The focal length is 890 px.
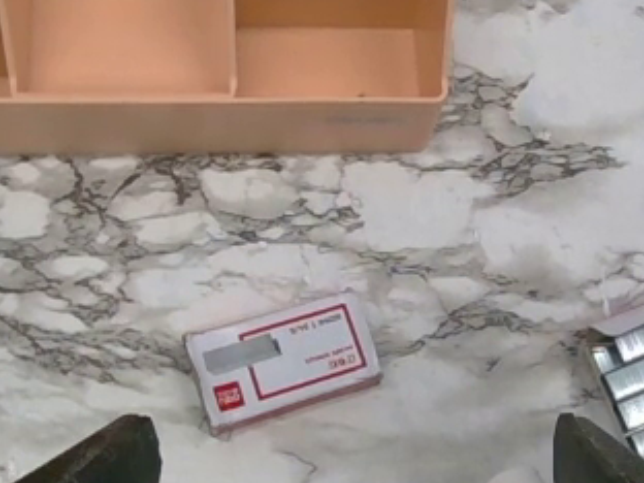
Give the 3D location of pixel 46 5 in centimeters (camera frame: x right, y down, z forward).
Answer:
(-11.0, -9.4, 37.8)

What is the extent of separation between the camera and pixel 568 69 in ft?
1.355

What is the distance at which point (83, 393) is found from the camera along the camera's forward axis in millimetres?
343

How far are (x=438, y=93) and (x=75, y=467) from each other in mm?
271

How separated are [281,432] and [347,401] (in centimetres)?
2.8

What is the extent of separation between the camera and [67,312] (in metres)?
0.354

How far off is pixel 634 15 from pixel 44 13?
26.6 cm

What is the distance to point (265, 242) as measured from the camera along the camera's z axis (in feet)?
1.217

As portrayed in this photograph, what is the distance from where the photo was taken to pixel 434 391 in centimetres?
35.2

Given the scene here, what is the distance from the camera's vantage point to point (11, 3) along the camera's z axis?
1.115 feet

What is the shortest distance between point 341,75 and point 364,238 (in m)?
0.077

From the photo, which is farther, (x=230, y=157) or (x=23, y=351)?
(x=230, y=157)

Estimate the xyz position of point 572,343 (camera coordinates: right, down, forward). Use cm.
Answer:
(10.5, 4.3, 36.3)

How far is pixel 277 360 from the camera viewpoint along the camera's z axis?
337 mm

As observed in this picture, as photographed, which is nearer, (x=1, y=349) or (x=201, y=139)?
(x=1, y=349)

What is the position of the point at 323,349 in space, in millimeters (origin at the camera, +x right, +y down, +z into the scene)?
(1, 42, 339)

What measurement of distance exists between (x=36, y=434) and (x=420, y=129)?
0.629 feet

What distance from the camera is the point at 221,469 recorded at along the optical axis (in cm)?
33.5

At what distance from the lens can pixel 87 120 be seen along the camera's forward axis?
35.5 cm

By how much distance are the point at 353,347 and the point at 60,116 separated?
0.463 ft

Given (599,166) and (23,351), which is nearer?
(23,351)
